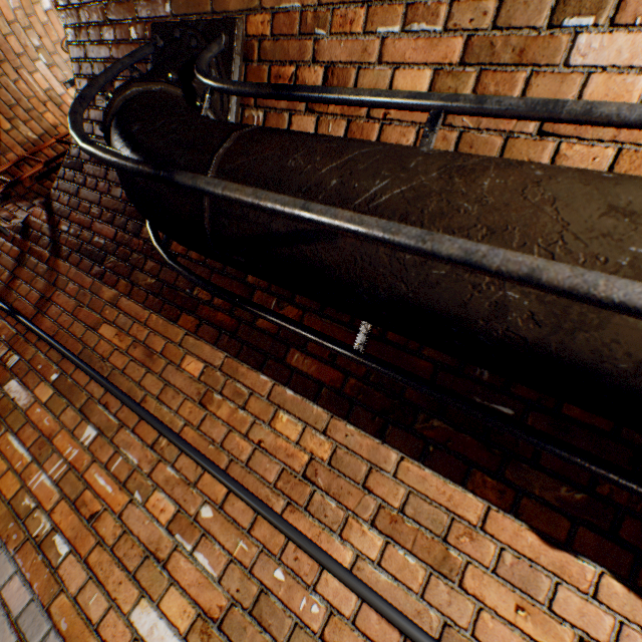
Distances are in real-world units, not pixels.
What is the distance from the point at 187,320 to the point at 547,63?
183cm

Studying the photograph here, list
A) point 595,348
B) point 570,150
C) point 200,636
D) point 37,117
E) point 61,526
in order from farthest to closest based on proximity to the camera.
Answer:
1. point 37,117
2. point 61,526
3. point 200,636
4. point 570,150
5. point 595,348

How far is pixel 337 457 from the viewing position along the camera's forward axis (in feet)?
4.23

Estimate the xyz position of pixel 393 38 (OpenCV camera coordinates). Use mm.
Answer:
(271, -1054, 1198)

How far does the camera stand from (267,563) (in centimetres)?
119

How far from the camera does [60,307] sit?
7.11 ft

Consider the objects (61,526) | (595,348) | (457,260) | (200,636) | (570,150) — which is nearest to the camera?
(457,260)

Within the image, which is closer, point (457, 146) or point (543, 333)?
point (543, 333)

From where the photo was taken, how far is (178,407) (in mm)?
1592

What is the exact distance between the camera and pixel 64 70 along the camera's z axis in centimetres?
334

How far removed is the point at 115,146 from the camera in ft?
3.93

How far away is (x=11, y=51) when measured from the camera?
2994 millimetres

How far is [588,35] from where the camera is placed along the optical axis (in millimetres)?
936

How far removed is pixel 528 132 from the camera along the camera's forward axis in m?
1.07

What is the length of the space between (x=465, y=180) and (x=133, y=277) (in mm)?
2019

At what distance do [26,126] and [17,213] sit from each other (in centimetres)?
100

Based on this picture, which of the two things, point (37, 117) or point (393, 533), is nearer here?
point (393, 533)

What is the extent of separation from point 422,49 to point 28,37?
13.3ft

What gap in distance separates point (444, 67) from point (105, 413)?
2.16 meters

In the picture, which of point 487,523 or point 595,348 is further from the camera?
point 487,523

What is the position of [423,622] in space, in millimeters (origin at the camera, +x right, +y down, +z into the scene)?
(326, 956, 1018)

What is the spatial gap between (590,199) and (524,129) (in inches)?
28.0

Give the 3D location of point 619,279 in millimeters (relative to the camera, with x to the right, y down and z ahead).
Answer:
(376, -52, 405)
